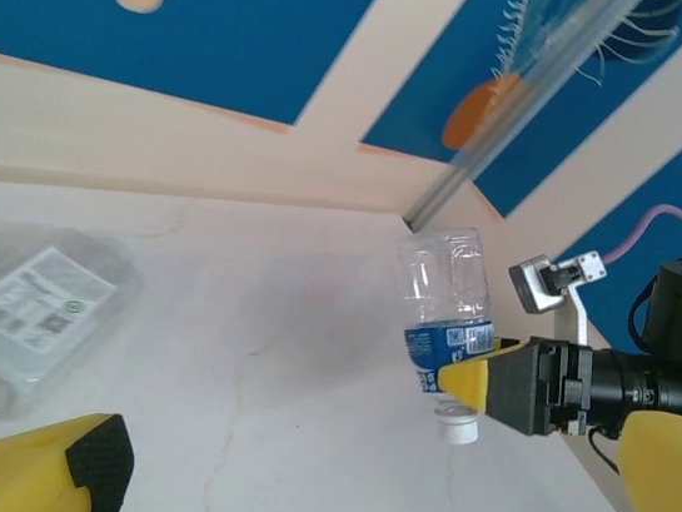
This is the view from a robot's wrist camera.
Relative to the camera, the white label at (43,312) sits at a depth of 14.0 inches.
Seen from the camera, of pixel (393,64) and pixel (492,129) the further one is pixel (492,129).
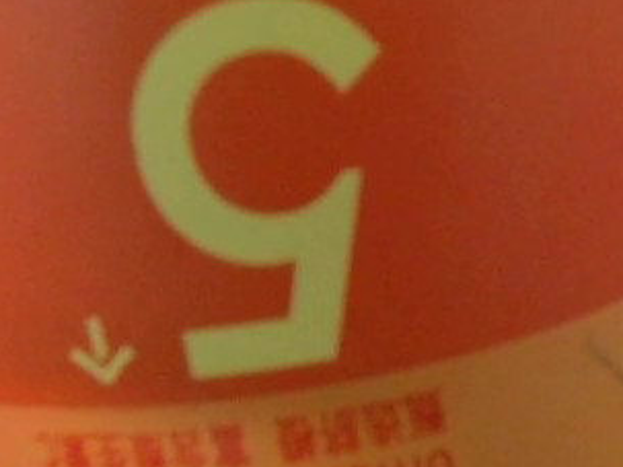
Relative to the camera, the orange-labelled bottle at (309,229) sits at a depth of 1.8 inches.
